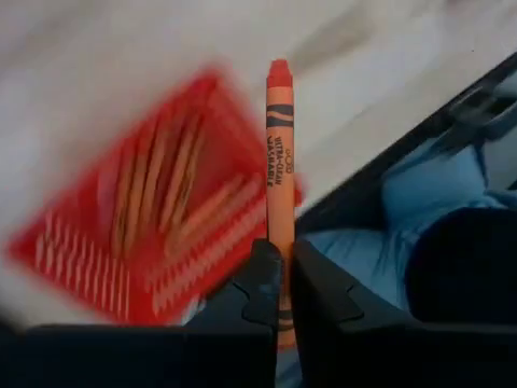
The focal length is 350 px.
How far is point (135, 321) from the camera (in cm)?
25.2
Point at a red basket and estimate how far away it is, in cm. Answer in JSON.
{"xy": [79, 264], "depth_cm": 24.0}
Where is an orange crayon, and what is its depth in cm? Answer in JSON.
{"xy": [279, 162], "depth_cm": 9.9}
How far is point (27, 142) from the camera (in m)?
0.215
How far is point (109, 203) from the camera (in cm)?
25.0
